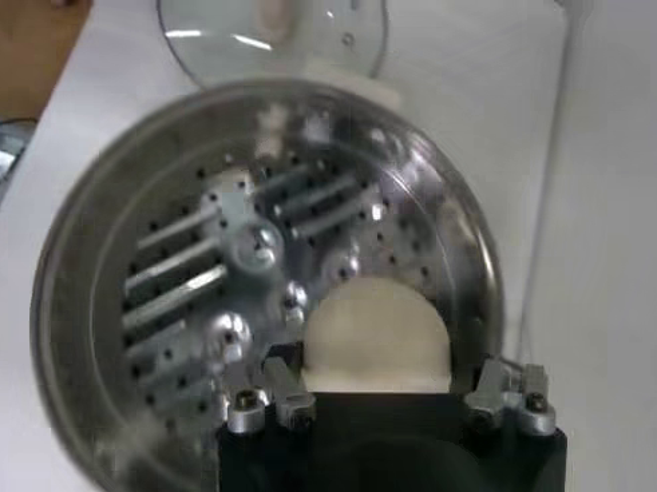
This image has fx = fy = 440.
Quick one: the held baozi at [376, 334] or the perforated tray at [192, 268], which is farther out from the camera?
perforated tray
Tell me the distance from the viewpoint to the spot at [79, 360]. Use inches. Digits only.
11.6
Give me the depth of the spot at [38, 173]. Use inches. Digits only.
19.6
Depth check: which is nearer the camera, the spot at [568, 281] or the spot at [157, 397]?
spot at [157, 397]
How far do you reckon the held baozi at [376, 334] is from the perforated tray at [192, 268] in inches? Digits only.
7.0
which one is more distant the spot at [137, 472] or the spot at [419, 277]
spot at [419, 277]
